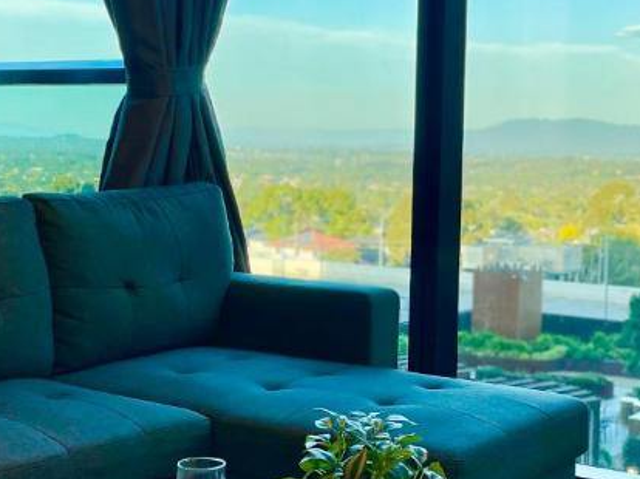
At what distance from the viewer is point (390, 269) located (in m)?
3.88

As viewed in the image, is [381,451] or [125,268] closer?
[381,451]

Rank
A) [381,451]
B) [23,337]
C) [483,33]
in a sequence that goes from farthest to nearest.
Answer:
[483,33], [23,337], [381,451]

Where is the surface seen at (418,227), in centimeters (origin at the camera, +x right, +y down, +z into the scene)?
(31, -4, 376)

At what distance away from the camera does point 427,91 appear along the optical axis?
371cm

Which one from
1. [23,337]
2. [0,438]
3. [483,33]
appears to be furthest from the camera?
[483,33]

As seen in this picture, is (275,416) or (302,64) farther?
(302,64)

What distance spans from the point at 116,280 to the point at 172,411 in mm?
635

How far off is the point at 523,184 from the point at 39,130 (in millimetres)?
1534

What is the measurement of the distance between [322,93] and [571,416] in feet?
5.13

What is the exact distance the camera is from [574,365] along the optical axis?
11.7 ft

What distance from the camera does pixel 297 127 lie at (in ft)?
13.4

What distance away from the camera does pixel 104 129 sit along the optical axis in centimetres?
400

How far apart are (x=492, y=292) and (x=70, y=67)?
153cm

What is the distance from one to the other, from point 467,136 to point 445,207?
0.76 feet

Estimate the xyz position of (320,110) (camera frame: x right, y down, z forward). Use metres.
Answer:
(0.00, -0.43, 4.03)

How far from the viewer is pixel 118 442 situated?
2.54 m

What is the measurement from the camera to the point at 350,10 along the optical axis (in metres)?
3.97

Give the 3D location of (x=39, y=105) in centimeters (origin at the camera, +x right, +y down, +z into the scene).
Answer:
(-89, -42, 388)

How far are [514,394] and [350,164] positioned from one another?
126 centimetres

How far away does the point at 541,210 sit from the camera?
360cm

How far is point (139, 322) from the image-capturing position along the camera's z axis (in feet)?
10.9

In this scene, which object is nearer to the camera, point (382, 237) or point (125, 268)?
point (125, 268)
